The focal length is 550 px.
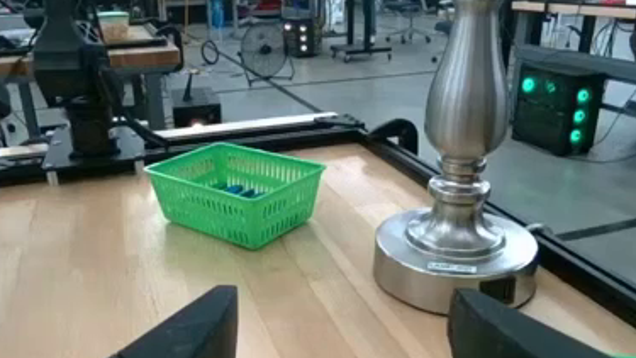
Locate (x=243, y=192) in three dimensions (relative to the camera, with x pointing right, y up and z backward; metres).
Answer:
(-0.082, -0.015, -0.600)

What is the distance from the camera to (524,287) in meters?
0.397

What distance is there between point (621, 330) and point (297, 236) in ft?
0.901

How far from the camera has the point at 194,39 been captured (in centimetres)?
439.9

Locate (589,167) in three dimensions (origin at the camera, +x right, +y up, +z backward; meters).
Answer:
(1.447, 0.059, -2.995)

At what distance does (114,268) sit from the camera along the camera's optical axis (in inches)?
18.47

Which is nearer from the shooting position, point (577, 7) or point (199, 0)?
point (577, 7)

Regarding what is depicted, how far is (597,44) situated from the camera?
335.3 centimetres

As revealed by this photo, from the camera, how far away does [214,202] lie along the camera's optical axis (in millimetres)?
500

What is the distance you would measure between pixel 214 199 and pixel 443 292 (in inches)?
8.72

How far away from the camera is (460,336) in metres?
0.099

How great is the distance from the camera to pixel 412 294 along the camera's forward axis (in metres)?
0.401

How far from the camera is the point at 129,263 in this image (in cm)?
47.5

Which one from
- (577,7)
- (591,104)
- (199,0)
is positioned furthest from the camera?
(199,0)

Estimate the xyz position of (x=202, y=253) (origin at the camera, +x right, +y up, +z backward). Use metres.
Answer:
(-0.104, -0.068, -0.491)

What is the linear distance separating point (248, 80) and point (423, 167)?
359.8 cm

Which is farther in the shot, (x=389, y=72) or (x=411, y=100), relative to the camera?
(x=389, y=72)

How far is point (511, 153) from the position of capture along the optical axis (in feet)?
10.657

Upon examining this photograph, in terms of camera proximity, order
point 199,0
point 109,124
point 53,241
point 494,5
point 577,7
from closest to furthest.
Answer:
point 494,5 < point 53,241 < point 109,124 < point 577,7 < point 199,0

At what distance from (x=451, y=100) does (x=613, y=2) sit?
2431 mm

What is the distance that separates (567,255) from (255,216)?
257 mm

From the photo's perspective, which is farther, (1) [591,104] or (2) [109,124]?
(1) [591,104]

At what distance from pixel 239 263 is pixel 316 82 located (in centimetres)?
373.7
